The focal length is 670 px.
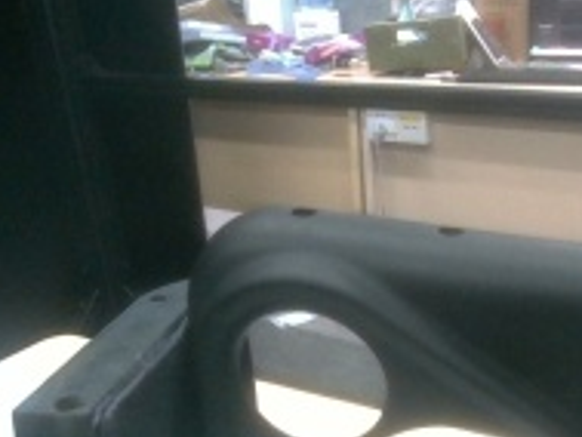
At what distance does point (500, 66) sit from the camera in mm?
1711

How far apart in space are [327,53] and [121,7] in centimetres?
67.0

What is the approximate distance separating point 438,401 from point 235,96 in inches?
50.81

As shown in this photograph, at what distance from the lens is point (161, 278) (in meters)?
1.650

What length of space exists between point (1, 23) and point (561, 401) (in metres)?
1.591

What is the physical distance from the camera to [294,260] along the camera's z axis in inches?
3.13

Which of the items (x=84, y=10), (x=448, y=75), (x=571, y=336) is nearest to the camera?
(x=571, y=336)

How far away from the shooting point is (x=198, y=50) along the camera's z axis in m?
1.976

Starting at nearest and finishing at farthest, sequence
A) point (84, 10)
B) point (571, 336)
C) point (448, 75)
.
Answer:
point (571, 336)
point (84, 10)
point (448, 75)

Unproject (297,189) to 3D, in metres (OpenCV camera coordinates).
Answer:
(0.026, -0.080, 1.919)

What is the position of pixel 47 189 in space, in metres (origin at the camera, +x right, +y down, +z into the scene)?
(-0.520, -0.060, 1.616)

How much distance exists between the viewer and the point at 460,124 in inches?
62.62

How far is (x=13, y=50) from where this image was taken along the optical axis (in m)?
1.520

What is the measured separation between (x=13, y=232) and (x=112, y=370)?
1.581 meters

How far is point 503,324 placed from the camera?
0.072 meters

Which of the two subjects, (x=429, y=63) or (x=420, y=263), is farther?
(x=429, y=63)

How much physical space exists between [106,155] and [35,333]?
1.417 feet

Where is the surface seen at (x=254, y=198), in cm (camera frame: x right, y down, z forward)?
(-9.6, -5.6, 202.0)

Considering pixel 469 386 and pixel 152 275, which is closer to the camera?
pixel 469 386

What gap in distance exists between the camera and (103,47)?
1511 millimetres

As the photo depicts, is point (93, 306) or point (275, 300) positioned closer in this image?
point (275, 300)

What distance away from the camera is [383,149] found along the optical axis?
172.3 cm

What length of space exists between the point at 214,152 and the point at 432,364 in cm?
199.0
